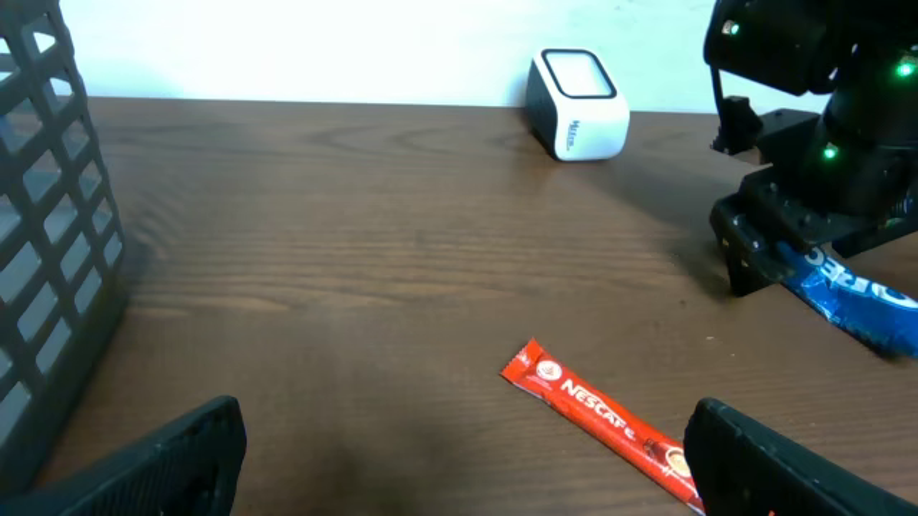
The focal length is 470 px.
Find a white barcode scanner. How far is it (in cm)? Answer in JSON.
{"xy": [578, 113], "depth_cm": 48.2}
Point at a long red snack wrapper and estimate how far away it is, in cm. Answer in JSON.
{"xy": [534, 371], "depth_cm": 28.3}
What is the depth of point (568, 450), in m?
0.255
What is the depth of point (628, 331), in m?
0.329
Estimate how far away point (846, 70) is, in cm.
25.1
